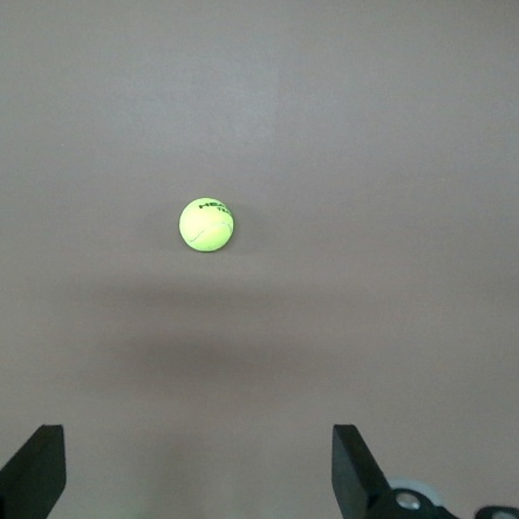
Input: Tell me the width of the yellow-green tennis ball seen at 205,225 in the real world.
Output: 0.065 metres
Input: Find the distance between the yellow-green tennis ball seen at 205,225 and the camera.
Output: 0.538 metres
